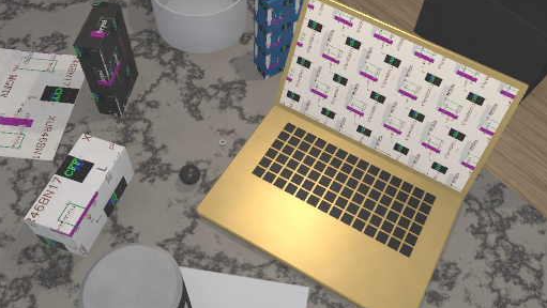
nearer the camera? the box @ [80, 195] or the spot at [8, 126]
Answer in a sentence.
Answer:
That's the box @ [80, 195].
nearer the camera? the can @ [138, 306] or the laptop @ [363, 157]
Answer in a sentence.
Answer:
That's the can.
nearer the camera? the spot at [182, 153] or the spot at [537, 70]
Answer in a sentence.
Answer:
That's the spot at [182, 153].
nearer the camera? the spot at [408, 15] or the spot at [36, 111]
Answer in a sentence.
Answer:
That's the spot at [36, 111].
